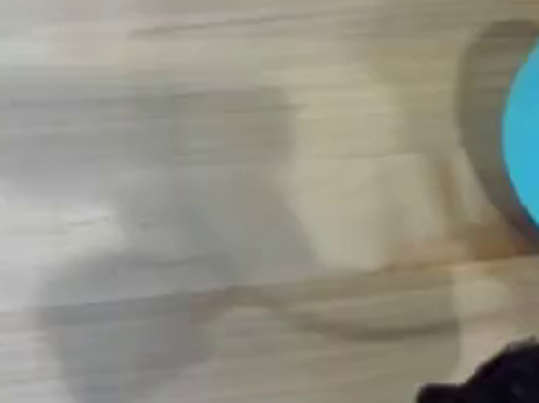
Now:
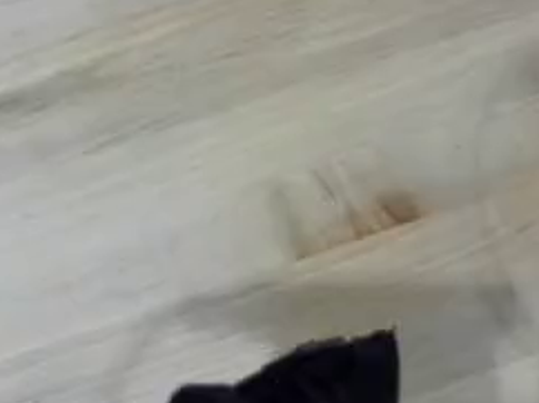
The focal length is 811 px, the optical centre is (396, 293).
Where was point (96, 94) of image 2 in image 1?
out of view
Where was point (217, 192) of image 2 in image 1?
[307, 149]
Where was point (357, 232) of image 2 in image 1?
[467, 252]
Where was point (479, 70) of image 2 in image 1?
out of view
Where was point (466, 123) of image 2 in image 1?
out of view
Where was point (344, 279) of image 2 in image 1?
[437, 309]
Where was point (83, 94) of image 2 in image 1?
out of view
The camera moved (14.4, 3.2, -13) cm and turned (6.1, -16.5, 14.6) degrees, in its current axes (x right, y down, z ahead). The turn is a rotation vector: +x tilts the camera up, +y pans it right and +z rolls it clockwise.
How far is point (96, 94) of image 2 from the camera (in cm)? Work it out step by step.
Match in image 1: out of view, so can't triangulate
Depth by eye ≈ 43.9 cm
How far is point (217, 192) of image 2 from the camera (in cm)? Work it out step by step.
Match in image 1: (307, 149)
Lens distortion: small
Without the rotation = (307, 149) rotated by (-6.1, 16.5, -14.6) degrees = (517, 233)
Disparity in x = 517 - 217 = 300 px
Pixels from centre = 517 - 396 = 121 px
Depth = (focal length · move right - pixels from centre · move ahead) / disparity = (811 · 14.4 - 121 · (-13)) / 300 = (11678.4 - (-1573)) / 300 = 13251.4 / 300 = 44.2 cm
